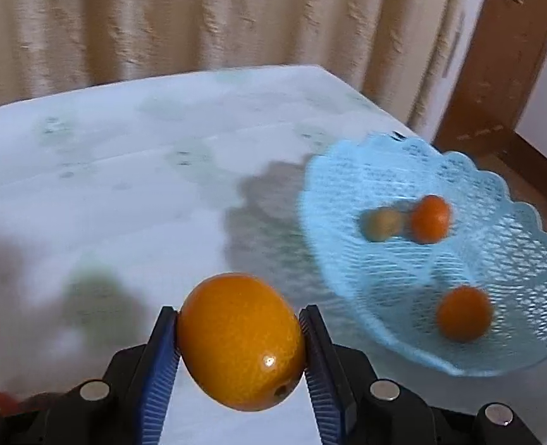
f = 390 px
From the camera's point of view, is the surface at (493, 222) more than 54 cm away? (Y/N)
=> N.
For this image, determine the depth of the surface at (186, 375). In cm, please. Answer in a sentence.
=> The picture puts the surface at (186, 375) at a depth of 20.3 cm.
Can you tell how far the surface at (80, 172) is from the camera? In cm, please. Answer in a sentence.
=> The estimated depth of the surface at (80, 172) from the camera is 30.6 cm.
